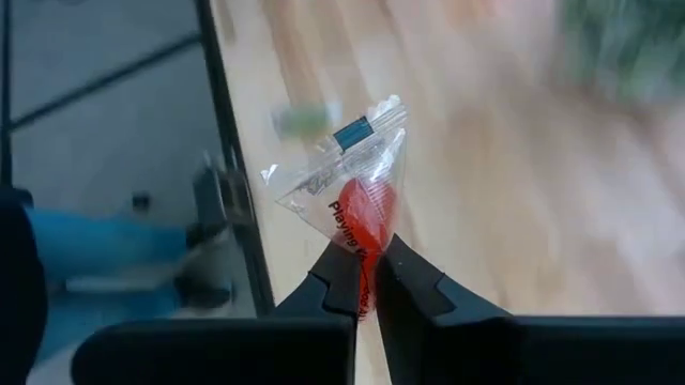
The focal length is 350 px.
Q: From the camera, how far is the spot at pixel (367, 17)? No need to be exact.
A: 341 millimeters
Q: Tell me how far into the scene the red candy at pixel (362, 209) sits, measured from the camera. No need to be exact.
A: 94 millimeters
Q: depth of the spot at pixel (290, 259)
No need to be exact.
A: 313 millimeters
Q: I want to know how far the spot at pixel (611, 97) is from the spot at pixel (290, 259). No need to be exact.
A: 291 millimeters
